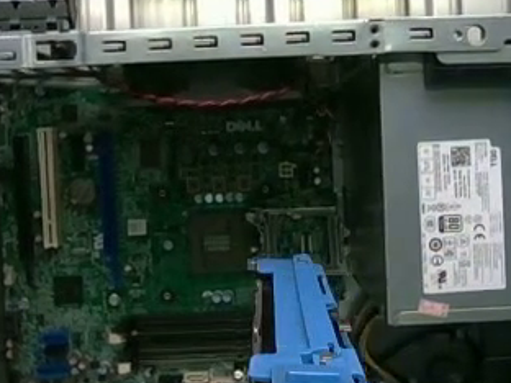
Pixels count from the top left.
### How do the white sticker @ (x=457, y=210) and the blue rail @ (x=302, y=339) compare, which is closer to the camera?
The blue rail

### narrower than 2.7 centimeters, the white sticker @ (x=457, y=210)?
No

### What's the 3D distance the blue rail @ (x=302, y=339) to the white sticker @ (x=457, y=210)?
About 19 centimeters

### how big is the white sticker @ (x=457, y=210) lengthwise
About 8 centimeters

